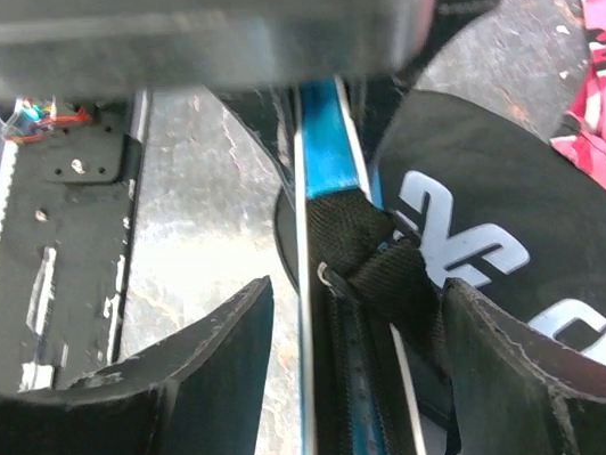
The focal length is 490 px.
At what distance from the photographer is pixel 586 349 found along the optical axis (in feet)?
1.078

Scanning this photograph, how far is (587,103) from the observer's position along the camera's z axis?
1.202ft

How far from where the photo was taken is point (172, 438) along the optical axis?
73mm

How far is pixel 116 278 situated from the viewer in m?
0.434

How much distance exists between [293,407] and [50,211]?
27.2 centimetres

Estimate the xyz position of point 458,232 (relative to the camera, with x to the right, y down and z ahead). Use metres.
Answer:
(0.120, 0.004, 0.369)

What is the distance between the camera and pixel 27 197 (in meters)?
0.467

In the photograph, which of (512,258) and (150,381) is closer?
(150,381)

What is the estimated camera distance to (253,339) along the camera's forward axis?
0.123 m

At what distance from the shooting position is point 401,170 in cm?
39.4

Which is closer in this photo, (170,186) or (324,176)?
(324,176)

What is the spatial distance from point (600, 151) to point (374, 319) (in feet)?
1.033

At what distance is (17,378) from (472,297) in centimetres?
41.9

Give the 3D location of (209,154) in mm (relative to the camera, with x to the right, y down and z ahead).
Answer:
(-82, -65, 452)

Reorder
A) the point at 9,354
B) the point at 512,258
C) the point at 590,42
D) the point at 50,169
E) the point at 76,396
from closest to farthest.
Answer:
the point at 76,396
the point at 512,258
the point at 590,42
the point at 9,354
the point at 50,169

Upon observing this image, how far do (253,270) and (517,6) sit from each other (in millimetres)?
341

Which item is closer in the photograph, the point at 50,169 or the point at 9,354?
the point at 9,354

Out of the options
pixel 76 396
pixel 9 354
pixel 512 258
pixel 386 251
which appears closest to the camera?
pixel 76 396

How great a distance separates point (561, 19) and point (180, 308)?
423mm

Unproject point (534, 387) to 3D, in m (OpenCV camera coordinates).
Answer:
(0.034, 0.023, 0.068)

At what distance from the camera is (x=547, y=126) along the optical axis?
40.1 cm

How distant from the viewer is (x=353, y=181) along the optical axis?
0.135 metres

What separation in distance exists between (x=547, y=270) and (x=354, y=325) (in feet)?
0.896
